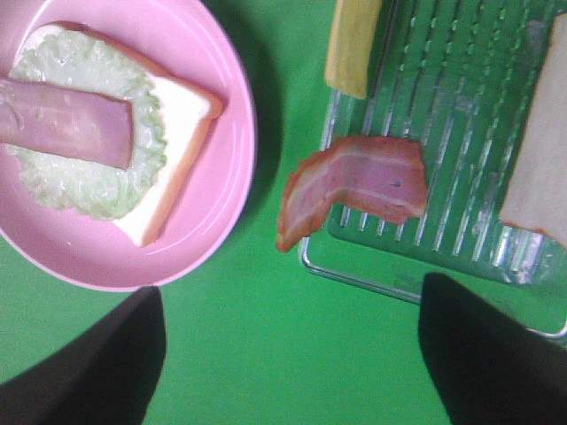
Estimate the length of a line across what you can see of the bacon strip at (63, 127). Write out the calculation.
Real size ≈ 4.2 cm
Endpoints: (58, 154), (71, 89)
Apparent size = sqrt((71 - 58)^2 + (154 - 89)^2) = 66 px
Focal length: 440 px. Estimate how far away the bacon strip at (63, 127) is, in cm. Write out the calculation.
Distance = focal length * real size / apparent size = 440 * 4.2 / 66 = 28.0 cm
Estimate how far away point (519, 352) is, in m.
0.078
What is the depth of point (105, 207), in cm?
28.3
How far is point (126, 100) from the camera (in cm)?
26.2
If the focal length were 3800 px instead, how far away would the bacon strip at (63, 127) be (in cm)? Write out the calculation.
Distance = focal length * real size / apparent size = 3800 * 4.2 / 66 = 241.8 cm
